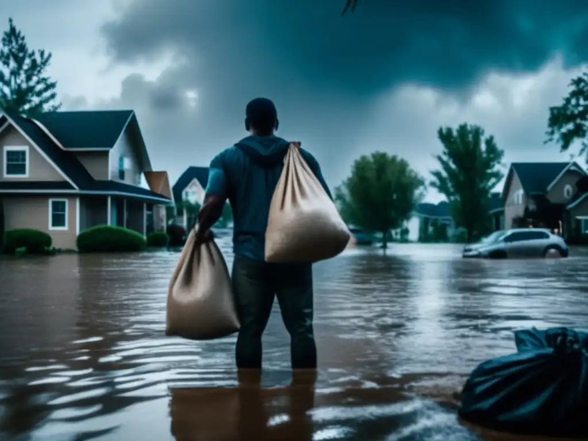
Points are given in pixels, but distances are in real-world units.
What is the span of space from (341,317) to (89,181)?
3049 cm

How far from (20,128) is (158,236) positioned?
9266mm

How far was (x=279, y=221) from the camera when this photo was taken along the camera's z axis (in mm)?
5207

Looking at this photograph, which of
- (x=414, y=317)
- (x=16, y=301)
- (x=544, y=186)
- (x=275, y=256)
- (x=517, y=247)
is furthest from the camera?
(x=544, y=186)

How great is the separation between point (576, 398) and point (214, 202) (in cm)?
254

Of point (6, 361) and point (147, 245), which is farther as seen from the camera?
point (147, 245)

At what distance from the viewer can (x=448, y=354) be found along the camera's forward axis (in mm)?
7395

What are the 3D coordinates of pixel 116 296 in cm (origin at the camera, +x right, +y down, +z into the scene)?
(-301, 129, 1367)

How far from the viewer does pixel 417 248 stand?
164ft

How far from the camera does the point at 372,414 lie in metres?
4.82

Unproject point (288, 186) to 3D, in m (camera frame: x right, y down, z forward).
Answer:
(-0.04, -0.22, 5.33)

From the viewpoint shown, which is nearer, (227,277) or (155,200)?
(227,277)

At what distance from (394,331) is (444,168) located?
5201 centimetres

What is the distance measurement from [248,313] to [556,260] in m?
27.0

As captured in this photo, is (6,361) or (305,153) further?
(6,361)

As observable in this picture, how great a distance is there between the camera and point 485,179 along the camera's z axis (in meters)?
58.2

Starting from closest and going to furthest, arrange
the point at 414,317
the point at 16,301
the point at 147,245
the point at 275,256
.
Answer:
the point at 275,256
the point at 414,317
the point at 16,301
the point at 147,245

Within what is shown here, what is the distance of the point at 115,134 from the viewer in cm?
4056

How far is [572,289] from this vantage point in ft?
50.6

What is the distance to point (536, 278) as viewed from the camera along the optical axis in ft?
63.4

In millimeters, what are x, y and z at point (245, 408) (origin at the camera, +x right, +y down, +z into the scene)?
(-300, 1163, 4969)

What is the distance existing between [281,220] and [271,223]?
0.34 ft

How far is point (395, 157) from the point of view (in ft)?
182
